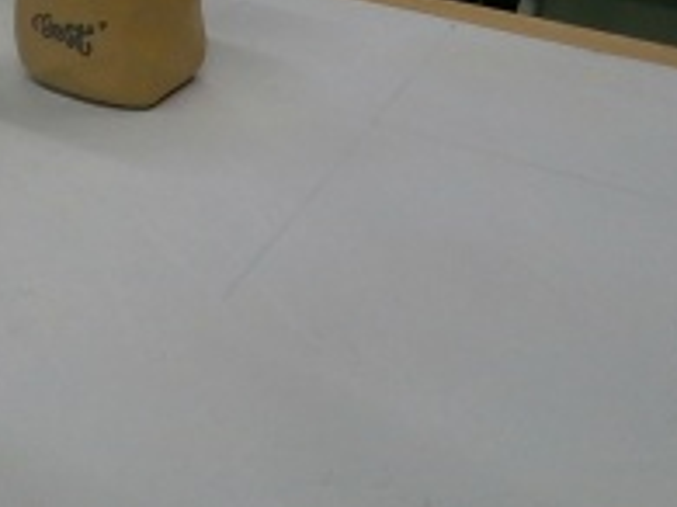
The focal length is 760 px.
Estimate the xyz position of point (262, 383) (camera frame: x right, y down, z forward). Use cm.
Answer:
(-2.1, 3.5, 20.5)

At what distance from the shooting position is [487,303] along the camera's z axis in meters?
0.243

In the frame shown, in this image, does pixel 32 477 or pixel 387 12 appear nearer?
pixel 32 477

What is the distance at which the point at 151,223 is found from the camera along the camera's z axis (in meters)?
0.254

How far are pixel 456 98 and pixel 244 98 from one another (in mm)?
100

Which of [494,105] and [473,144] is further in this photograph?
[494,105]

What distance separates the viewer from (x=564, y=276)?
258mm

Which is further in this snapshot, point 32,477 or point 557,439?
point 557,439

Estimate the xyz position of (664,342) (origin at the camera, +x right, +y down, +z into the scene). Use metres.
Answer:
(0.096, 0.026, 0.239)

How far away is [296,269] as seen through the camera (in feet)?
0.804

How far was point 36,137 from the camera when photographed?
290 millimetres

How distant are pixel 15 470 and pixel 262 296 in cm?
8.6

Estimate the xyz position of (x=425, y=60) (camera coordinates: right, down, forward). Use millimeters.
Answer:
(45, -101, 393)

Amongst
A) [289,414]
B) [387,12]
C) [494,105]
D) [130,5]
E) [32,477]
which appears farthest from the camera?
[387,12]

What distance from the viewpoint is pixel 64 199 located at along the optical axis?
0.849 ft

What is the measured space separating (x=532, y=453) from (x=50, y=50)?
24.1 centimetres

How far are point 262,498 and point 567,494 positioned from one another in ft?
0.239

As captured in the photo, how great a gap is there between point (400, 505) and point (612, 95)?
0.268 meters

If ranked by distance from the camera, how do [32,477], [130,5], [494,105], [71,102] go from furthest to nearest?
1. [494,105]
2. [71,102]
3. [130,5]
4. [32,477]

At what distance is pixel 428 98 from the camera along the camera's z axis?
35.5 centimetres

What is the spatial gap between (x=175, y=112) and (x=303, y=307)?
0.131 m

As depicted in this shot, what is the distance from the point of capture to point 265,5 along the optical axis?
17.29 inches

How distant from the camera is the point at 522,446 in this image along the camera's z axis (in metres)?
0.200
